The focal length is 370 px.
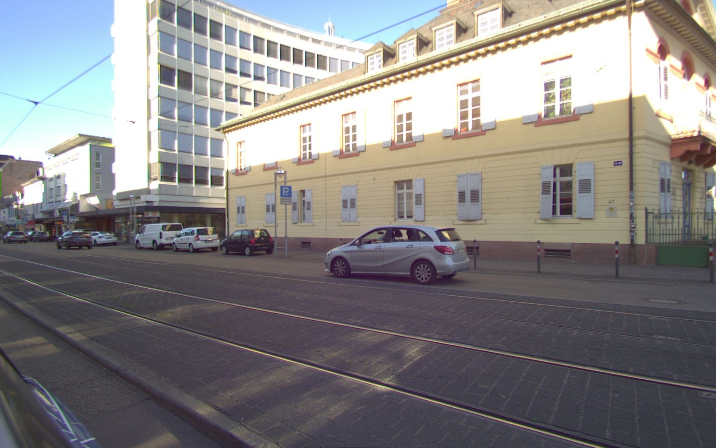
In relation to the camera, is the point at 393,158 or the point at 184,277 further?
the point at 393,158

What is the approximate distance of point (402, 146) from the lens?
61.2 ft

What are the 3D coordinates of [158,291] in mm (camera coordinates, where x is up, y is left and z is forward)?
(-1579, 4613, 8848)

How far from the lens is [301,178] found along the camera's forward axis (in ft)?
76.8

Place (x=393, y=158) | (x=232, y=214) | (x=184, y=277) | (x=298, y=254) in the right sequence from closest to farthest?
(x=184, y=277) < (x=393, y=158) < (x=298, y=254) < (x=232, y=214)

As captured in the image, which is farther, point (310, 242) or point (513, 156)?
point (310, 242)

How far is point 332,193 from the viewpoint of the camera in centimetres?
2178

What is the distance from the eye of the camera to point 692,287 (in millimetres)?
8710

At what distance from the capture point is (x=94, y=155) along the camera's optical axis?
1980 inches

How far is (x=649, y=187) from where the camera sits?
12.8 metres

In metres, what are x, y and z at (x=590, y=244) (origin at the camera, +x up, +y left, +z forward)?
(-0.76, -8.71, 13.62)

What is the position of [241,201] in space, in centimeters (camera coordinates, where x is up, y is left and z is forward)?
(149, 819, 2755)

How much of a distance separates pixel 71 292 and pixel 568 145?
16.3 m

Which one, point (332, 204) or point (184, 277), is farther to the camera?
point (332, 204)

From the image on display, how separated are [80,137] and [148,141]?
917 inches

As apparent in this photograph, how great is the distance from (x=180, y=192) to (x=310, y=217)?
22214 mm

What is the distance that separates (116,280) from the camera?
10.6 m

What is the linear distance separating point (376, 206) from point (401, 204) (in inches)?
52.7

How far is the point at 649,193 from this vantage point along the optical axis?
1277 cm

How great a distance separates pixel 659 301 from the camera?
6991 millimetres

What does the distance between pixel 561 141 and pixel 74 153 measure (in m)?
63.4

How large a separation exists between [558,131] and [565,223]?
344 cm

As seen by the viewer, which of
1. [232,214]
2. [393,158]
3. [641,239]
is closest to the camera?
[641,239]
